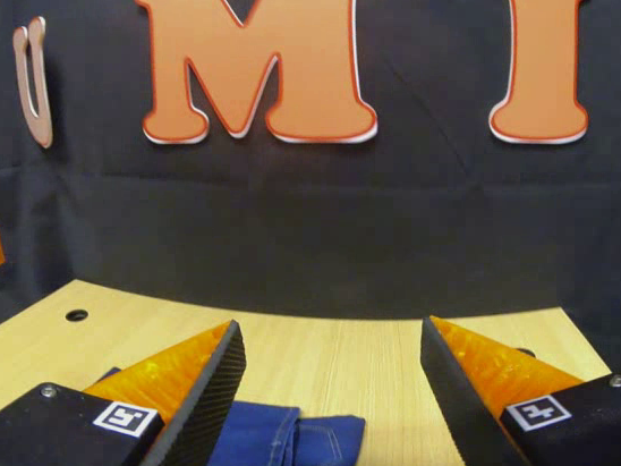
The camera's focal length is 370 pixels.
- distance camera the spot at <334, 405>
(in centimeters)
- In camera coordinates, the spot at <334, 405> has a depth of 49.2 centimeters.
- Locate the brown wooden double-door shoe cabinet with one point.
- I don't see any brown wooden double-door shoe cabinet in this image.
